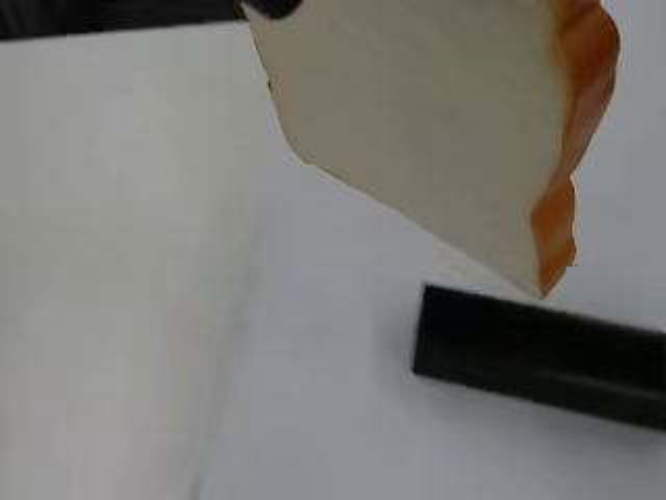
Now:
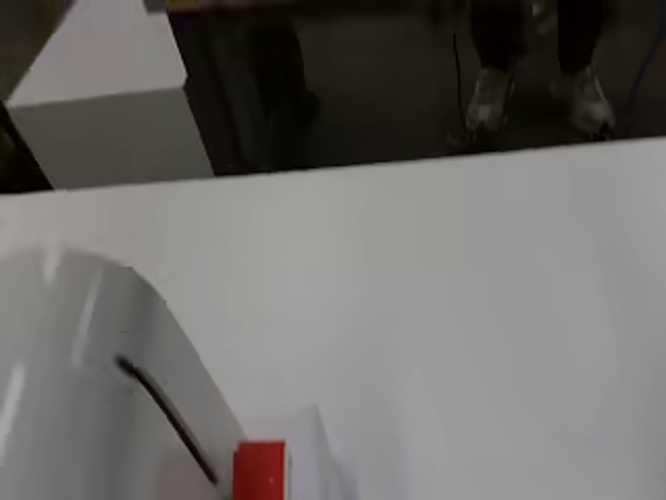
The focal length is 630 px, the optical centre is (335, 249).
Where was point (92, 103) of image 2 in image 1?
out of view
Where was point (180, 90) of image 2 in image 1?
out of view
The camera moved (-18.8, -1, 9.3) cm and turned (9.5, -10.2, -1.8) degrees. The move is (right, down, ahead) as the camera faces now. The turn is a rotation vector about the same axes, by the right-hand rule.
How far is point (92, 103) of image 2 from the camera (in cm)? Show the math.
In image 1: out of view, so can't triangulate
Estimated depth ≈ 133.9 cm
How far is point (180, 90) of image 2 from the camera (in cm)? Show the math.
In image 1: out of view, so can't triangulate
Estimated depth ≈ 130.4 cm
